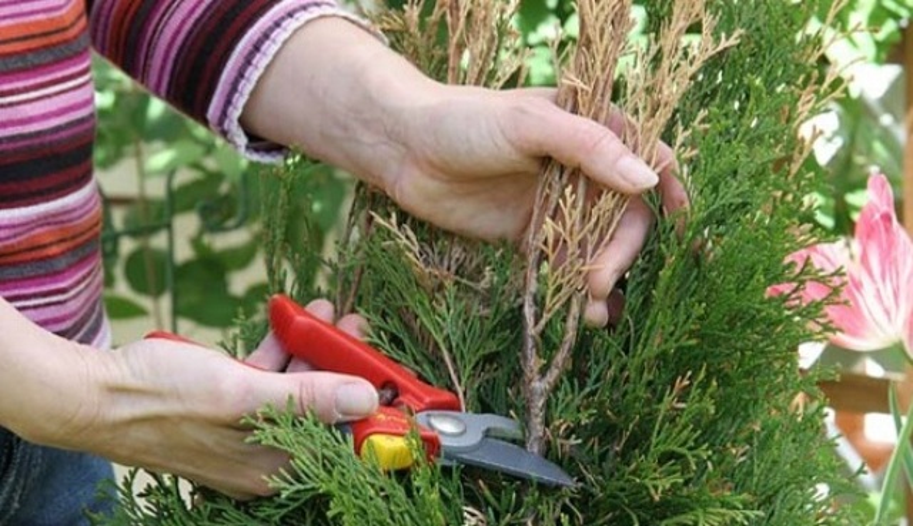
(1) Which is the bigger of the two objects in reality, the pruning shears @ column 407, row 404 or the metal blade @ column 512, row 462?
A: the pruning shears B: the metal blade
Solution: A
